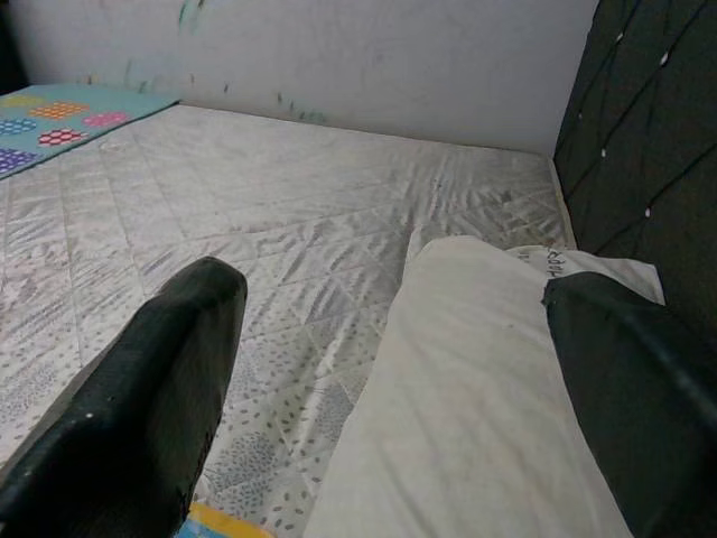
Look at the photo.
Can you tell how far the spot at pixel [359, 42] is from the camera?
126.6 cm
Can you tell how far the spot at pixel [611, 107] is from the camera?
83.4 cm
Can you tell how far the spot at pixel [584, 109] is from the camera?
101.1 cm
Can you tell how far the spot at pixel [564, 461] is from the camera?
32.8 cm
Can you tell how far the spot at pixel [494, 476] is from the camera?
32.5 cm
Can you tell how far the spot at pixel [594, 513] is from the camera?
29.9 cm
